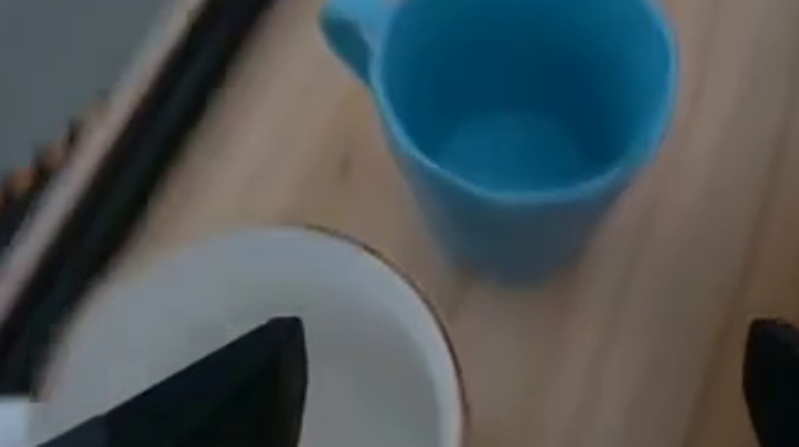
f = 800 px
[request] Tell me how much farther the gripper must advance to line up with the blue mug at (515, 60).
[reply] 19cm
